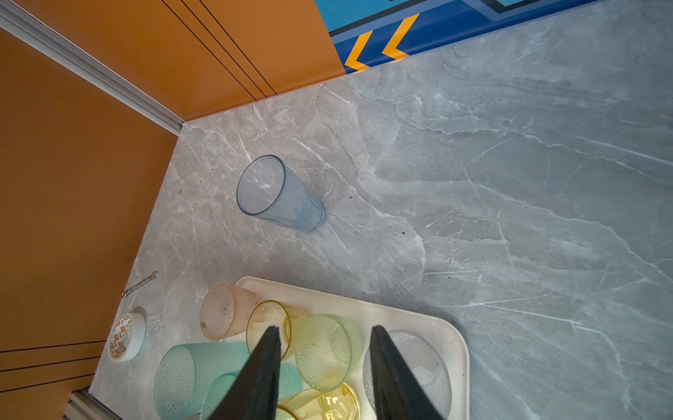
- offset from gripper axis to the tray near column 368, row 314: right by 2.3 inches and down by 7.6 inches
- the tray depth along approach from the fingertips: 6.7 inches
